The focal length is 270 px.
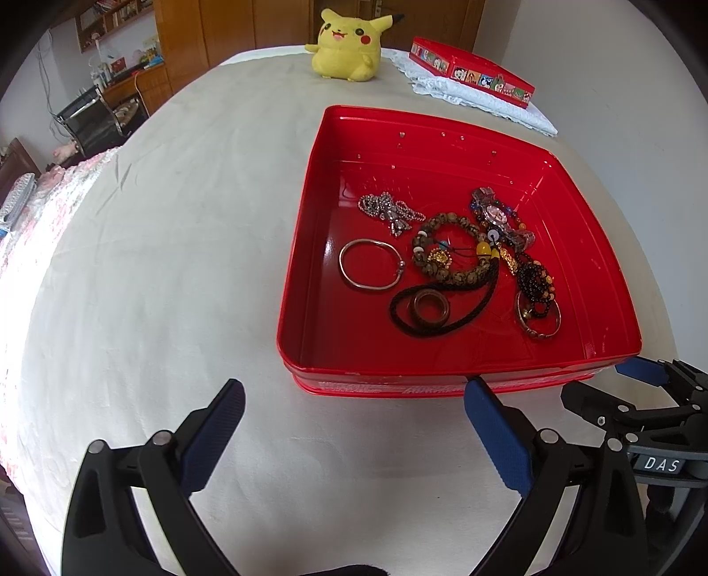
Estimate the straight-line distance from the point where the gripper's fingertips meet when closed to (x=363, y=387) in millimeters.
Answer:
9

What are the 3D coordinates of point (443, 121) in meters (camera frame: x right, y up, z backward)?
(0.085, 0.172, -0.207)

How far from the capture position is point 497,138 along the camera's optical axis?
0.21 m

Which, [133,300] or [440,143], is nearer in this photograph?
[133,300]

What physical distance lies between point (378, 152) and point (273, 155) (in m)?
0.11

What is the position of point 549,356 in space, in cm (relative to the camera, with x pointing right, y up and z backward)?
(16.0, -4.5, -17.8)

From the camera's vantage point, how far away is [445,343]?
0.18 m

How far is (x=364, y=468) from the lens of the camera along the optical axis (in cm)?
14.0

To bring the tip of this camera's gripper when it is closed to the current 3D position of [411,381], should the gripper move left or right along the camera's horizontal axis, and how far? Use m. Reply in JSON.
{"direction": "right", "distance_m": 0.026}

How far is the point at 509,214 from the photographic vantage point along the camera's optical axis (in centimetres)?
24.1

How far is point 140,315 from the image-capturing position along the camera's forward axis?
0.554 ft

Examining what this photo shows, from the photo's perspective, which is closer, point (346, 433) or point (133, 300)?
point (346, 433)

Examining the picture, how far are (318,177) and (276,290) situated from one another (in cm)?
8.5

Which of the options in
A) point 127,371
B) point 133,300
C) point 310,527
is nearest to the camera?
point 310,527

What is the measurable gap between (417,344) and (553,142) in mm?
580

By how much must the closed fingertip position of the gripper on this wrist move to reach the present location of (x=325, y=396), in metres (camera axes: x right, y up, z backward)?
(-0.017, -0.023, -0.028)

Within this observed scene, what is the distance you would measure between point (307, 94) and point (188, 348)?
0.42 m

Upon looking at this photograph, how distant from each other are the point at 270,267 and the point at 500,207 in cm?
23.3

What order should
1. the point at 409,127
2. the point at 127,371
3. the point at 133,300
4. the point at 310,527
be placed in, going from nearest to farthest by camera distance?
1. the point at 310,527
2. the point at 127,371
3. the point at 133,300
4. the point at 409,127

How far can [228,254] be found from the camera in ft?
0.65

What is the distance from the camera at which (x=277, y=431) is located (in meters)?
0.15

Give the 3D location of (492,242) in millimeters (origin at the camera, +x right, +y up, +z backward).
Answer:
(122, 52, -212)

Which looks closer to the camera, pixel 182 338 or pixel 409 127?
pixel 182 338

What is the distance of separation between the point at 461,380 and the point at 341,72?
534 mm

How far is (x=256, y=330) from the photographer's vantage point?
17.3 centimetres

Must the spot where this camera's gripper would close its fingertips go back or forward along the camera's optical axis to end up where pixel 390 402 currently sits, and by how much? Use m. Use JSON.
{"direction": "forward", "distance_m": 0.029}

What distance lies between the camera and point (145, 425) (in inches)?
5.27
